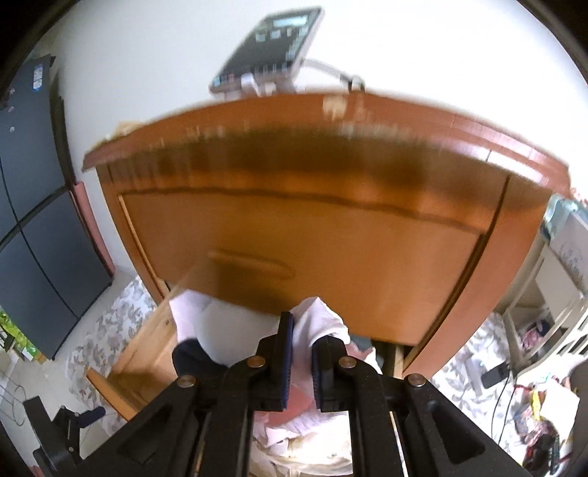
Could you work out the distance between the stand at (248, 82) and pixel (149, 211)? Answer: 18.3 cm
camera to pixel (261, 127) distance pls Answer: 10.0 cm
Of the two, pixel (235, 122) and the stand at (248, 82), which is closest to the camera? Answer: pixel (235, 122)
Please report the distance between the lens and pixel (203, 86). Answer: 44.3 cm
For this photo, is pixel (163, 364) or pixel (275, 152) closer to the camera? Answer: pixel (275, 152)
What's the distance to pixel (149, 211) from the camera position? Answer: 21.9 cm
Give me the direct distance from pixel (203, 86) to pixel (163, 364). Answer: 66.6 cm
